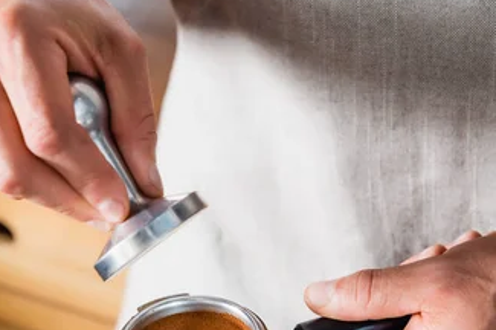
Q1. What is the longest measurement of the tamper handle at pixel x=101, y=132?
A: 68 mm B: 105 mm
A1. A

